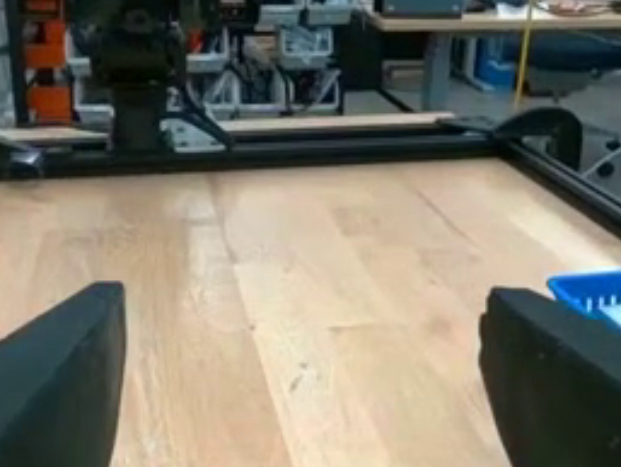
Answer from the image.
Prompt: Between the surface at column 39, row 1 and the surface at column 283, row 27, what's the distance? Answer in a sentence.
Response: I'd say 0.85 metres.

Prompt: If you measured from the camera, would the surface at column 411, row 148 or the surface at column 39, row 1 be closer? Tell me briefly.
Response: Closer: the surface at column 411, row 148

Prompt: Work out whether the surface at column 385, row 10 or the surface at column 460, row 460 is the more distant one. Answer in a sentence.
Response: The surface at column 385, row 10 lies farther out.

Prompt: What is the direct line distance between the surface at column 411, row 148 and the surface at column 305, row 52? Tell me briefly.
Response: About 1.64 metres.

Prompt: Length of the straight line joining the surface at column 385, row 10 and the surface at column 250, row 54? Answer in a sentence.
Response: I get 0.43 metres.

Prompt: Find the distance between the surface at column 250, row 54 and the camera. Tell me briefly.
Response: 2.40 metres or so.

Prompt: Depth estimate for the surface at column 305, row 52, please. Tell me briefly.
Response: About 2.38 metres from the camera.

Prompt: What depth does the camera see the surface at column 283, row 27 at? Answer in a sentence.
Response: The surface at column 283, row 27 sits about 2.32 metres away.

